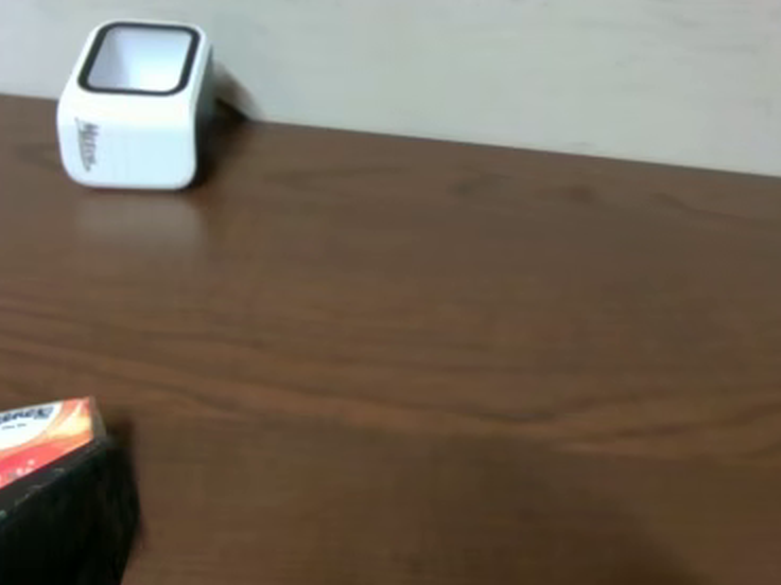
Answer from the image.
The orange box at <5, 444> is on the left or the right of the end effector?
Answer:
left
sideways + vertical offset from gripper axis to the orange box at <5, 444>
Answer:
17.2 centimeters left / 9.7 centimeters down
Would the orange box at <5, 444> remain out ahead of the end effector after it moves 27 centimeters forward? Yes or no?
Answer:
No
